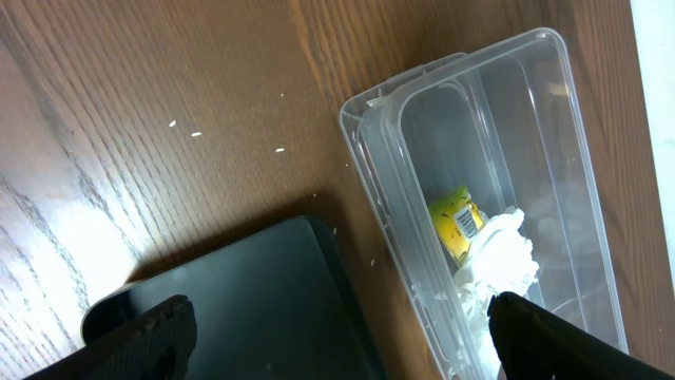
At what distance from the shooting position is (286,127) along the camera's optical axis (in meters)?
0.289

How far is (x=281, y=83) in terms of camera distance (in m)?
0.283

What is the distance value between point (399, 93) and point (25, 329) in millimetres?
327

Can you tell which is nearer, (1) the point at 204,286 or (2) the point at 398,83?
(1) the point at 204,286

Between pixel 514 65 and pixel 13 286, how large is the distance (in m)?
0.445

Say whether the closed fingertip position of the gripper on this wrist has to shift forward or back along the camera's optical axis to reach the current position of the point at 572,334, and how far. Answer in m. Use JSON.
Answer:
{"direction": "back", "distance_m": 0.028}

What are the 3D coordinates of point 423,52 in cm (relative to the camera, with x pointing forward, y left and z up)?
(31.3, -7.7, 12.7)

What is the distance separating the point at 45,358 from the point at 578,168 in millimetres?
460

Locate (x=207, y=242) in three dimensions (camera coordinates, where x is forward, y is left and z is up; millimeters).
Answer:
(286, 111, -43)

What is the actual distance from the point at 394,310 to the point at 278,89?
9.40 inches

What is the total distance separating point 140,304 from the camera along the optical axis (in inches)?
10.79

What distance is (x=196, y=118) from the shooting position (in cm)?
26.9

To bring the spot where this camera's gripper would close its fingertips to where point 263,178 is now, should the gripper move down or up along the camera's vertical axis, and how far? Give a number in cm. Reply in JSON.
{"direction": "up", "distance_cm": 4.4}

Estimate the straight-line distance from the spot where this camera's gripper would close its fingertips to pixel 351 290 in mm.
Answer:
236

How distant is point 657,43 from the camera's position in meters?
0.369

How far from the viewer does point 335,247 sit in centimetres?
31.4

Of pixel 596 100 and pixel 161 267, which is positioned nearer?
pixel 161 267

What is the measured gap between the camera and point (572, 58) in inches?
14.11

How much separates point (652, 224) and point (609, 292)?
0.740 ft

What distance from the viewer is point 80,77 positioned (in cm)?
24.5

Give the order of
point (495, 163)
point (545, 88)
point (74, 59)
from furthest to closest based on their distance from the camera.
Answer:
1. point (495, 163)
2. point (545, 88)
3. point (74, 59)

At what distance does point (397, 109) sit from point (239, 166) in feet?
0.475

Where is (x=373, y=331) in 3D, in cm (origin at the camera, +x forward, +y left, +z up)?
(34.1, -3.4, -14.1)

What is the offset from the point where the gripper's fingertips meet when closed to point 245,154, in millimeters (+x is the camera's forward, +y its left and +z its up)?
(188, 77, 64)

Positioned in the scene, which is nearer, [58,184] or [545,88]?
[58,184]

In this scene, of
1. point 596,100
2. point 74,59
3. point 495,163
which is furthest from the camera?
point 596,100

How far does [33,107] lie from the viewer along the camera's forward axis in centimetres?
24.0
